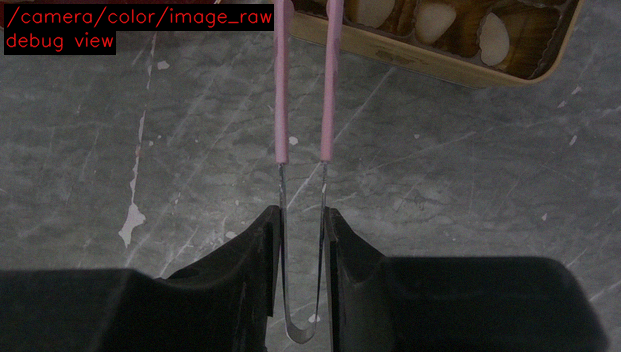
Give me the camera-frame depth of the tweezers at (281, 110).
14.0 centimeters
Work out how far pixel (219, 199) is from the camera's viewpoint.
25.9 centimeters
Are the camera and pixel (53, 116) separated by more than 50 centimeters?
no
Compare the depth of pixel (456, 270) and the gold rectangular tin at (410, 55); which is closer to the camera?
pixel (456, 270)
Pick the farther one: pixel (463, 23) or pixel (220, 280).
pixel (463, 23)
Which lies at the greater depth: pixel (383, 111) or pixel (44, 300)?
pixel (383, 111)
